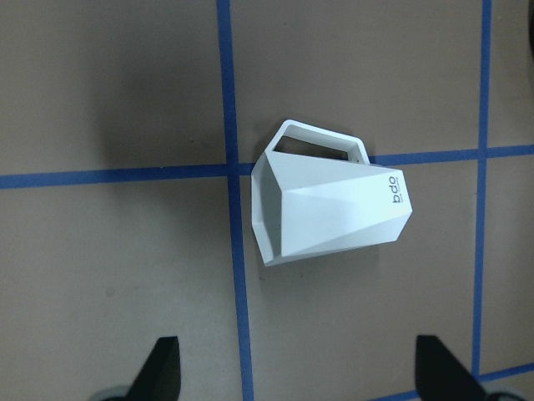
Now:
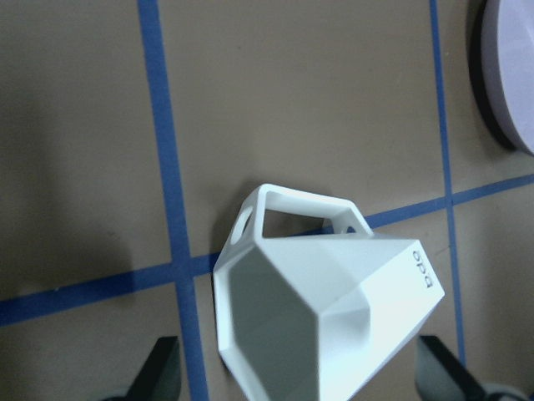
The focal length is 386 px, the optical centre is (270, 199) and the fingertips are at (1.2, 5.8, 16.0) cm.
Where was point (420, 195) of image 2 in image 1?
[448, 144]
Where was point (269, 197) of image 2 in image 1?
[290, 128]
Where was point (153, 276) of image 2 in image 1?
[214, 170]
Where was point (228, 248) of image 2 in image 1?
[261, 159]
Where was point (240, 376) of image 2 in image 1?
[261, 242]
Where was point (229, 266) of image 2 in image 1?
[257, 169]
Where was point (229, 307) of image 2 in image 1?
[259, 198]
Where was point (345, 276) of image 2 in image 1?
[314, 177]
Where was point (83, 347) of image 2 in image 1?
[173, 202]
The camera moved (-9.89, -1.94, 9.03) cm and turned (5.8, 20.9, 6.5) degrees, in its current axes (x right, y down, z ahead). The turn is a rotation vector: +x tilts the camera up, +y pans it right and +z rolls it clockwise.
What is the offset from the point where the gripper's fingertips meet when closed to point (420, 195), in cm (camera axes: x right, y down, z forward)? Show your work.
In image 1: (448, 144)
Lens distortion: small
Without the rotation = (448, 144) rotated by (-5.8, -20.9, -6.5) degrees = (291, 177)
Shift in x = 291 - 420 = -129 px
Pixels from centre = 291 - 270 = 21 px
Depth = (focal length × move right - pixels from centre × move ahead) / shift = (386 × (-9.89) - 21 × 9.03) / (-129) = (-3817.54 - 189.63) / (-129) = -4007.17 / (-129) = 31.1 cm
Right of the camera = (x - centre x) × depth / focal length = (420 - 270) × 31.1 / 386 = 12.1 cm
Down from the camera = (y - centre y) × depth / focal length = (195 - 199) × 31.1 / 386 = -0.3 cm
Offset = (right, down, depth) - fingertips = (12.1, -0.3, 31.1) - (1.2, 5.8, 16.0) = (10.9, -6.1, 15.1) cm
Between the fingers? no
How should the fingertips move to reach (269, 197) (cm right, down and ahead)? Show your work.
In image 1: (290, 128)
Lens distortion: small
Without the rotation = (290, 128) rotated by (-5.8, -20.9, -6.5) degrees = (140, 172)
Shift in x = 140 - 269 = -129 px
Pixels from centre = 140 - 270 = -130 px
Depth = (focal length × move right - pixels from centre × move ahead) / shift = (386 × (-9.89) - (-130) × 9.03) / (-129) = (-3817.54 - (-1173.9)) / (-129) = -2643.64 / (-129) = 20.5 cm
Right of the camera = (x - centre x) × depth / focal length = (269 - 270) × 20.5 / 386 = -0.1 cm
Down from the camera = (y - centre y) × depth / focal length = (197 - 199) × 20.5 / 386 = -0.1 cm
Offset = (right, down, depth) - fingertips = (-0.1, -0.1, 20.5) - (1.2, 5.8, 16.0) = (-1.3, -5.9, 4.5) cm
Between the fingers? no
